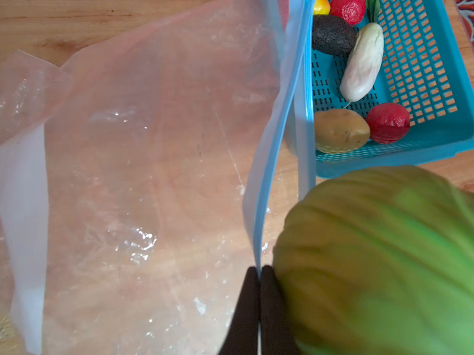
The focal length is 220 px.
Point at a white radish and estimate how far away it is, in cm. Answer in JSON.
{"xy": [359, 74], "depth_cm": 33.0}
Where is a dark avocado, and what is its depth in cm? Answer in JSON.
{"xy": [333, 38], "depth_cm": 33.6}
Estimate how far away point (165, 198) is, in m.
0.282
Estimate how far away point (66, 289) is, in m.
0.243
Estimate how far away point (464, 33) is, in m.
0.473
